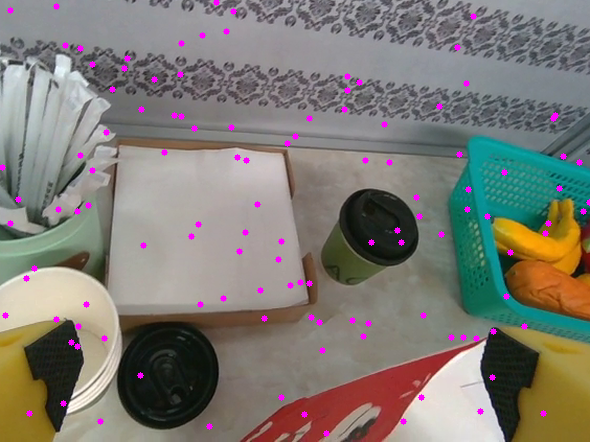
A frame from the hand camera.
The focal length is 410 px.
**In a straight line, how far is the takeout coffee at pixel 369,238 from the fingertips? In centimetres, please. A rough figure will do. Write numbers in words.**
Thirty-three centimetres

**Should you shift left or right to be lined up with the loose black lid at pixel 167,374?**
Left

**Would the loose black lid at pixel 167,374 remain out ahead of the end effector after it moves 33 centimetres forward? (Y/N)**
N

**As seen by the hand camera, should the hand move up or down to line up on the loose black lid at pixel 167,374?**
Down

